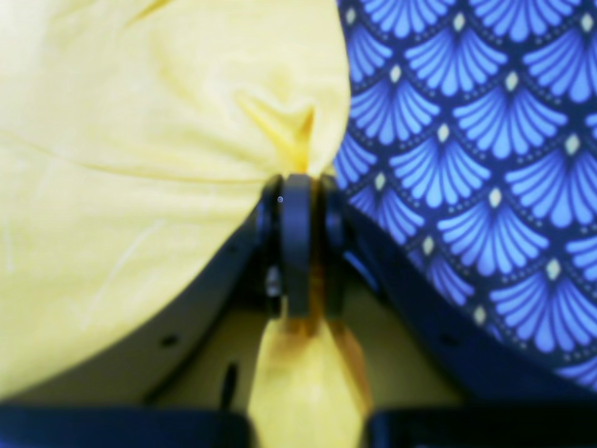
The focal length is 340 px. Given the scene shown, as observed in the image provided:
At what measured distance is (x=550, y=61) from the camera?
109 mm

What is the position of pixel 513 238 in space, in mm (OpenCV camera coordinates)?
(73, 5, 112)

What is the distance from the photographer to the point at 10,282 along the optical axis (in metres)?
0.16

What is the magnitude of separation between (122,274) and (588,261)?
17.2 centimetres

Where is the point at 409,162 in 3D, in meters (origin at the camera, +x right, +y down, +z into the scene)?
(0.040, -0.022, 0.122)

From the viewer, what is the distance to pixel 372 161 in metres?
0.13

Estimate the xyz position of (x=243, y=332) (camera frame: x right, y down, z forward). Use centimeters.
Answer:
(-1.3, 2.5, 8.0)

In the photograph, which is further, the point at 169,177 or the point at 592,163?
the point at 169,177

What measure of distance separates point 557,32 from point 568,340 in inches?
4.02

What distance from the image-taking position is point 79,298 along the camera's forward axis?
0.494 ft

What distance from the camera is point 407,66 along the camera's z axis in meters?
0.12

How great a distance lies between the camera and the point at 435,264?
119 millimetres

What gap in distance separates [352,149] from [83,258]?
0.402 ft

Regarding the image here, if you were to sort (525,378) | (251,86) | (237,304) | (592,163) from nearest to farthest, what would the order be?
(525,378) < (237,304) < (592,163) < (251,86)

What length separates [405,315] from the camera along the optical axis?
6.4cm

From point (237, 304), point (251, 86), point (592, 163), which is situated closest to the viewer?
point (237, 304)

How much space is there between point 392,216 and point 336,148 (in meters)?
0.03

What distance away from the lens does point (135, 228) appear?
0.14 meters

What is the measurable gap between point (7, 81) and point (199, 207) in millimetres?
125

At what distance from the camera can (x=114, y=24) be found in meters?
0.16

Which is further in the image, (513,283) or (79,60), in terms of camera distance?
(79,60)

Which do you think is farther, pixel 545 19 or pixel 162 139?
pixel 162 139
